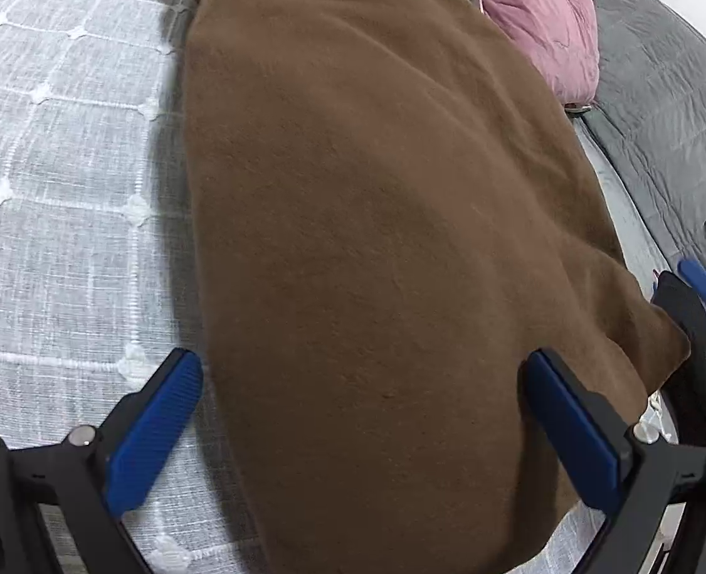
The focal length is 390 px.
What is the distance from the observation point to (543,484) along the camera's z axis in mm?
98

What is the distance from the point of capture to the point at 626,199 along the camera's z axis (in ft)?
3.27

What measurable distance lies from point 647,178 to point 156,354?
137.1cm

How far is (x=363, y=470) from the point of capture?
8.6cm

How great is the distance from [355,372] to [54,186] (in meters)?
0.14

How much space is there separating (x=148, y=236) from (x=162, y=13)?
0.629ft

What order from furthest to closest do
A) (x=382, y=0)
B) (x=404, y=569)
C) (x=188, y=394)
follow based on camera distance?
(x=382, y=0) → (x=188, y=394) → (x=404, y=569)

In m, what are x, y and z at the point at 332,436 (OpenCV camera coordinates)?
(-0.005, 0.036, 0.087)

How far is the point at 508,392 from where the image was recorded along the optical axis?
0.337 ft

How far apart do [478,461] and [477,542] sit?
25 mm

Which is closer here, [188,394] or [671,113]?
[188,394]

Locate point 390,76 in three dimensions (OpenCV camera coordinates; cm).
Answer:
(1.2, -7.0, 11.5)

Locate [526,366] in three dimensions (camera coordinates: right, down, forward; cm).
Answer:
(5.2, 2.5, 10.8)

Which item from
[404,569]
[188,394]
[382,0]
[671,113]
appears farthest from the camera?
[671,113]

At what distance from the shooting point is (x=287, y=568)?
0.08m

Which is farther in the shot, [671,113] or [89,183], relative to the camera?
[671,113]

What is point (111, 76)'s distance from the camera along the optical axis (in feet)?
0.52

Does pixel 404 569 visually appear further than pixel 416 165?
No

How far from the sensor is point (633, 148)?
3.225ft

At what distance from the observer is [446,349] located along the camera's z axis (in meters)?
0.10

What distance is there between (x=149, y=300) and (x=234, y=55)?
9.1cm

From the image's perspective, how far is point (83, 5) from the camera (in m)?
0.16
